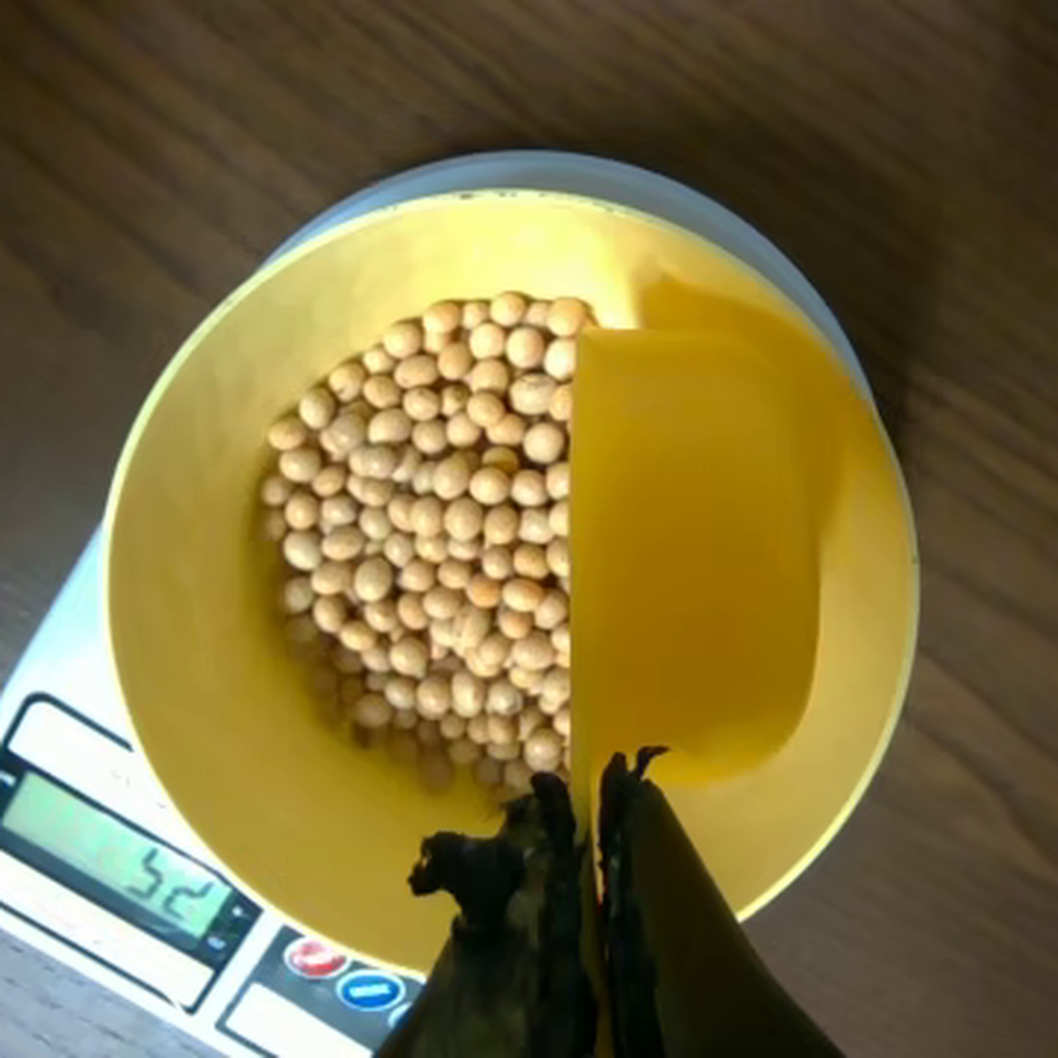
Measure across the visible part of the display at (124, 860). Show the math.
Physical size ~ 5.1 cm
Edges: (15, 796), (213, 912)
Size in pixels = sqrt((213 - 15)**2 + (912 - 796)**2) = 229 px
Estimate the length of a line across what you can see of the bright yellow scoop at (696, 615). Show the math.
Physical size ~ 5.8 cm
Edges: (696, 333), (696, 780)
Size in pixels = 780 - 333 = 447 px
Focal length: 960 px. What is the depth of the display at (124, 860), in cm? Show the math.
Depth = focal length * physical size / size in pixels = 960 * 5.1 / 229 = 21.4 cm
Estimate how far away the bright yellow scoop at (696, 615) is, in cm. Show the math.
Depth = focal length * physical size / size in pixels = 960 * 5.8 / 447 = 12.5 cm
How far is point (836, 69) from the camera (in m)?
0.21
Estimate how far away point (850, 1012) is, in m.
0.24
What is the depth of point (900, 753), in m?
0.23
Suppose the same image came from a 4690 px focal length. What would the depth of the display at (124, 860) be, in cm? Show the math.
Depth = focal length * physical size / size in pixels = 4690 * 5.1 / 229 = 104.4 cm
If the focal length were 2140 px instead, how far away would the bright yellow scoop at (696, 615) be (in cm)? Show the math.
Depth = focal length * physical size / size in pixels = 2140 * 5.8 / 447 = 27.8 cm
